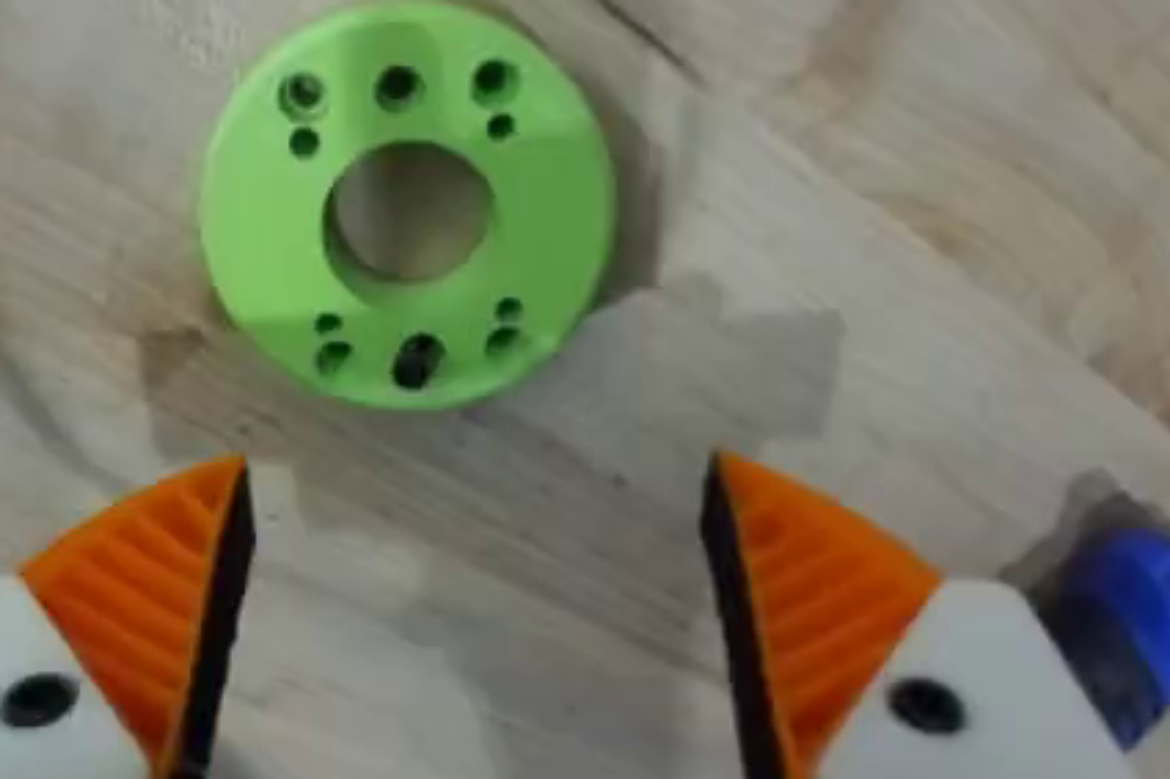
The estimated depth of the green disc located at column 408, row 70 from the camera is 203 millimetres.
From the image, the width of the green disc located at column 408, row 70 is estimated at 86 millimetres.
